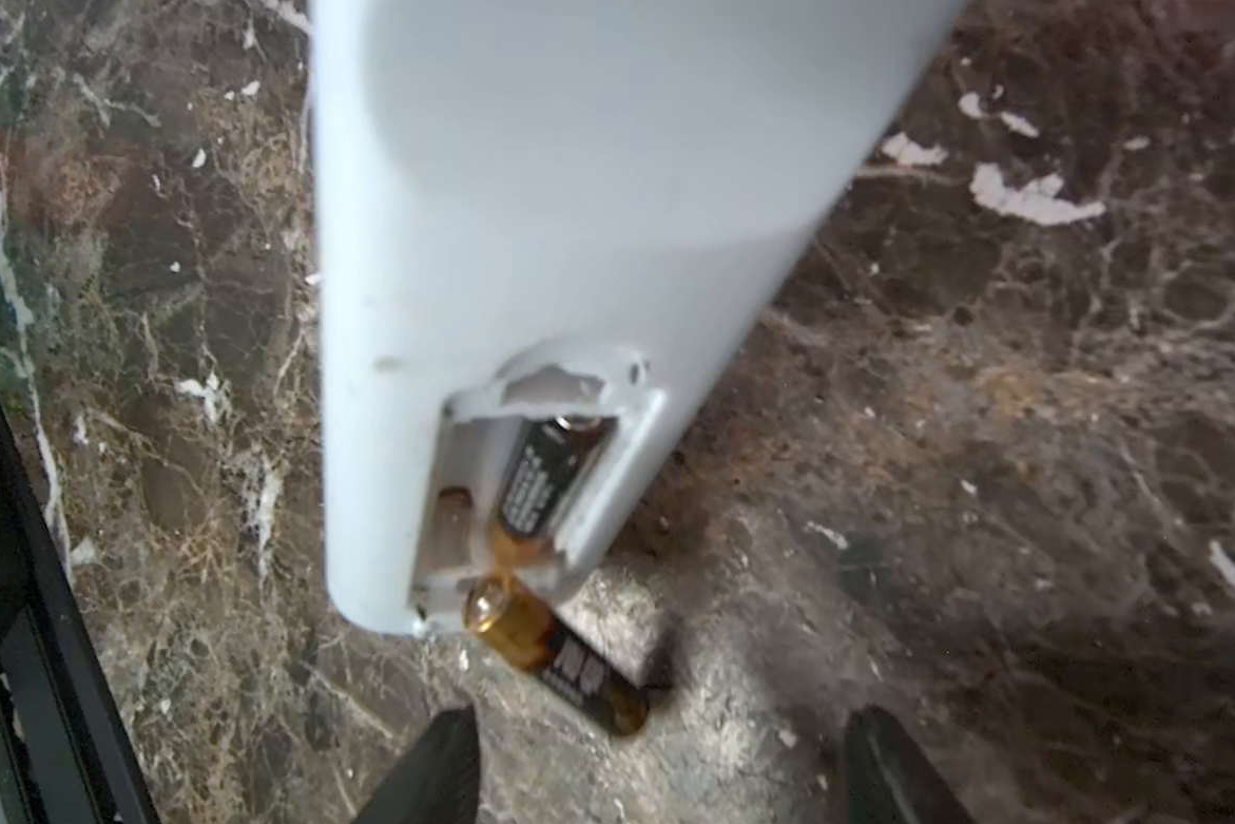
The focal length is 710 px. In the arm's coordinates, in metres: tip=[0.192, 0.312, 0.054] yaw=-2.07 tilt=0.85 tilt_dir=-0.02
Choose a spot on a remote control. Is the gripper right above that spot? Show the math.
Remote control: at (581, 126)
Going straight down, the gripper lands at: (755, 694)
Offset right in the image ~ 0.021 m, ignoring height (the point only appears left of the landing spot because of the viewpoint)
Offset up in the image ~ 0.054 m
Image right, in the arm's axes = (cos(yaw), sin(yaw)) = (cos(-2.07), sin(-2.07)) = (-0.479, -0.878)
Image up, in the arm's axes = (-sin(yaw), cos(yaw)) = (0.878, -0.479)
Move = offset right * image right + offset up * image up = 0.021 * (-0.479, -0.878) + 0.054 * (0.878, -0.479) = (0.037, -0.044) m
Target = tip + move = (0.192, 0.312) + (0.037, -0.044) = (0.229, 0.268) m
Length of the move = sqrt(0.037**2 + (-0.044)**2) = 0.057 m
Lined up (within 0.02 m)? 0.057 >= 0.02, so no
